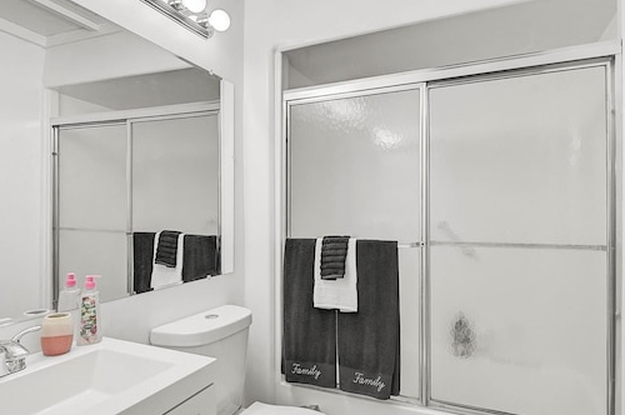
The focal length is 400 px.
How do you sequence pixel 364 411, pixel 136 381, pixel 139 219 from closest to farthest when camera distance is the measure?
pixel 136 381
pixel 139 219
pixel 364 411

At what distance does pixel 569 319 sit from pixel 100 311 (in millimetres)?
1731

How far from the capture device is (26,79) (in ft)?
3.98

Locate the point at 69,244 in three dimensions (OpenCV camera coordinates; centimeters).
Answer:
(-78, 12, 133)

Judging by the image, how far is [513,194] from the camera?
1.63 metres

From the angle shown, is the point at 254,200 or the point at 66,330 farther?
the point at 254,200

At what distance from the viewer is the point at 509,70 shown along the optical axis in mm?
1622

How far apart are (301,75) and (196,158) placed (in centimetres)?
92

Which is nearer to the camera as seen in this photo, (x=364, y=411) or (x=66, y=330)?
(x=66, y=330)

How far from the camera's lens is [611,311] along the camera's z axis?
1.45 metres

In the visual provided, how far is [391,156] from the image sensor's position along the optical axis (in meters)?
1.86

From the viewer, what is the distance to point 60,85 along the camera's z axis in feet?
4.27

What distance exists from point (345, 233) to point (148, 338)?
3.16 feet

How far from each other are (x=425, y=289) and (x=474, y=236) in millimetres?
319

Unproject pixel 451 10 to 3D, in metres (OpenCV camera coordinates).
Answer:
(0.60, -0.84, 1.68)

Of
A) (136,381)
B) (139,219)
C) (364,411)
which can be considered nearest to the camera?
(136,381)

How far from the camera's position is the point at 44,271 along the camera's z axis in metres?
1.26

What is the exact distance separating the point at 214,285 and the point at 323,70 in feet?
4.72

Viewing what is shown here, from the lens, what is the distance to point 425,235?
177 cm

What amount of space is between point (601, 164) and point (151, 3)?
72.1 inches

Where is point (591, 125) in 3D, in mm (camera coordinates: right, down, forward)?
(1087, -319, 1499)

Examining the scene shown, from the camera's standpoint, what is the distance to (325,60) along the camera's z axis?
2.44 metres

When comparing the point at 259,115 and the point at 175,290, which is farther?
the point at 259,115
